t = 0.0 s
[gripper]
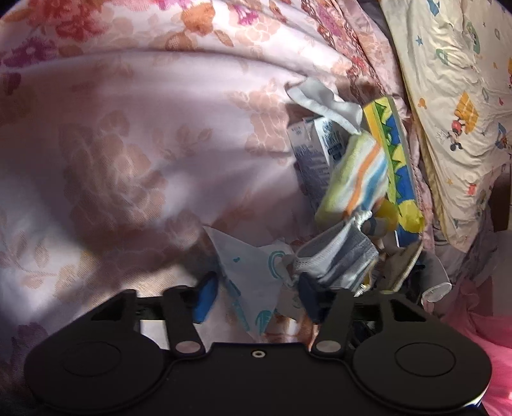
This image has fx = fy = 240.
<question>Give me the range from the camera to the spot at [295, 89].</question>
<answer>0.217 m</answer>
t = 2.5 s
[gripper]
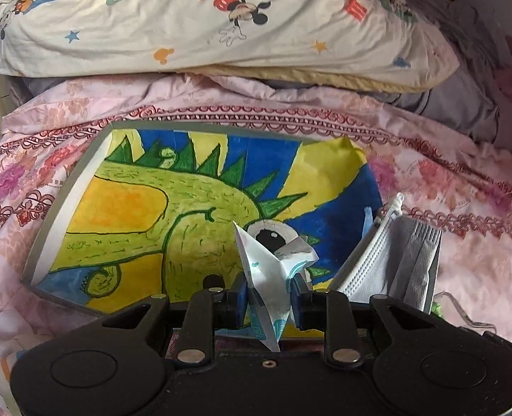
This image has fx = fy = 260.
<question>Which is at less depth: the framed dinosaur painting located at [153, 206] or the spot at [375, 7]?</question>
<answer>the framed dinosaur painting located at [153, 206]</answer>
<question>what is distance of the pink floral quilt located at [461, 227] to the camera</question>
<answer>0.309 m</answer>
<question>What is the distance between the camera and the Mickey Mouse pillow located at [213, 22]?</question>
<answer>0.343 m</answer>
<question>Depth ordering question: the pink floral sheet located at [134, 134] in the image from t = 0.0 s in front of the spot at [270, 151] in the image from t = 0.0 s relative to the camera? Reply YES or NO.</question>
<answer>YES</answer>
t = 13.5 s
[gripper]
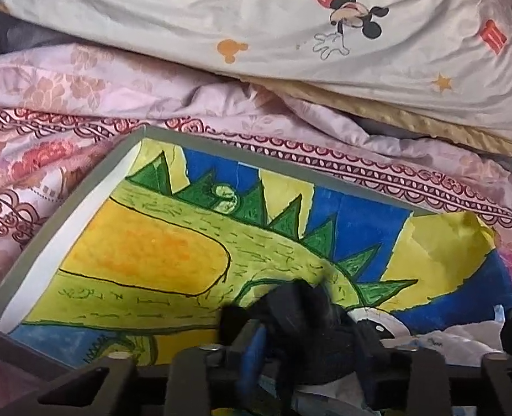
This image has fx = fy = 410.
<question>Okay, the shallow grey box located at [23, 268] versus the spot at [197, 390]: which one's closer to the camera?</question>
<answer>the spot at [197, 390]</answer>
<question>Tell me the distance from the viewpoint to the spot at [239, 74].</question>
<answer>0.461 m</answer>
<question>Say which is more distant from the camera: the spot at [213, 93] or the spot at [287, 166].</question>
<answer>the spot at [213, 93]</answer>
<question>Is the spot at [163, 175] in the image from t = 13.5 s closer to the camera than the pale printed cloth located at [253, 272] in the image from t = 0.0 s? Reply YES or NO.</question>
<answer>NO</answer>
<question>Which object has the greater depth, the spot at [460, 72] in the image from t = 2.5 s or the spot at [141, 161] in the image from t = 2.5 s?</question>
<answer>the spot at [460, 72] in the image from t = 2.5 s</answer>
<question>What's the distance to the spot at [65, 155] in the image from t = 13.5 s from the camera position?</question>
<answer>0.380 m</answer>
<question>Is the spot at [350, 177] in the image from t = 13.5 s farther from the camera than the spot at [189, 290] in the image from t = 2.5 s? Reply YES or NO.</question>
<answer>YES</answer>
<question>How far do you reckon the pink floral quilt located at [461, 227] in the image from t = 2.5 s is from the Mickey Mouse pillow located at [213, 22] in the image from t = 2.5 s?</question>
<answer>0.497 m</answer>
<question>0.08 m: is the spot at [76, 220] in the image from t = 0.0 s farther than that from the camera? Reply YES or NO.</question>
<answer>YES</answer>
